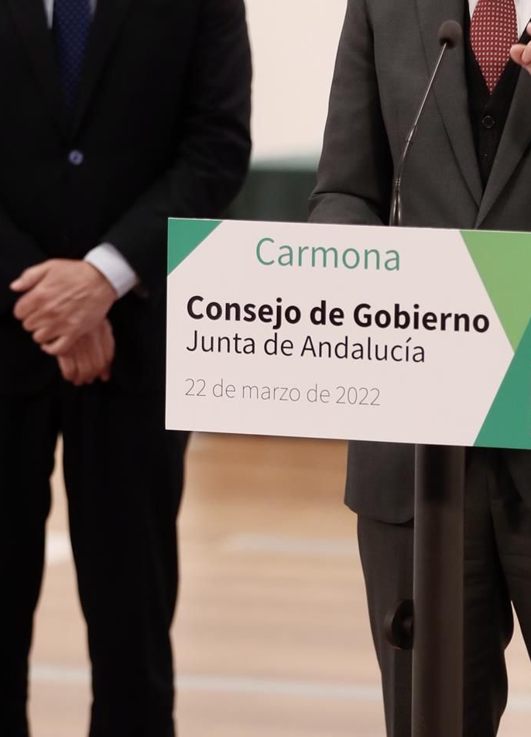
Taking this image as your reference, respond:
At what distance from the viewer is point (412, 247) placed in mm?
3995

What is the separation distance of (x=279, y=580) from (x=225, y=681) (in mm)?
2039

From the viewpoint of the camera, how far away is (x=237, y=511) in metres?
13.4

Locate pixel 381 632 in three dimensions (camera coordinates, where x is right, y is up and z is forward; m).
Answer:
(0.13, -0.29, 4.86)

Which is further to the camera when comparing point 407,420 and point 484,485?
point 484,485

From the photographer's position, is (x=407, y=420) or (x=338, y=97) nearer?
(x=407, y=420)

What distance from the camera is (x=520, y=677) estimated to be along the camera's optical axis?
9825 mm

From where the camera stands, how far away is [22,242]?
6.05m

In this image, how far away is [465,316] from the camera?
399 cm

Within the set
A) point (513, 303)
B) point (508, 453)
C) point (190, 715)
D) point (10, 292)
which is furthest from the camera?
point (190, 715)

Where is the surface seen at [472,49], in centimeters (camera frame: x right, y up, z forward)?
(22, 35, 483)

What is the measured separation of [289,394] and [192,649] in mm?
6103

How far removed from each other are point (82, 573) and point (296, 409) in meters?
2.27

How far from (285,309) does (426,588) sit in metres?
0.36

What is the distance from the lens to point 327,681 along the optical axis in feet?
31.4

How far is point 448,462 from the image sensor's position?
13.8 feet

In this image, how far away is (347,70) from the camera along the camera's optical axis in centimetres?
498

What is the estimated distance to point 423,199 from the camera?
189 inches

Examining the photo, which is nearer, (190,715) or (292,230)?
(292,230)

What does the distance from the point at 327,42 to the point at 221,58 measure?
17203 mm

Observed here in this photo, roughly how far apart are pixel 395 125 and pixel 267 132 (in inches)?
744

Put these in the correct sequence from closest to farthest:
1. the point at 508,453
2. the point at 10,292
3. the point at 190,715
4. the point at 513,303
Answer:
1. the point at 513,303
2. the point at 508,453
3. the point at 10,292
4. the point at 190,715

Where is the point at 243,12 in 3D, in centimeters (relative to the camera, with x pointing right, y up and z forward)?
(-3, 51, 639)
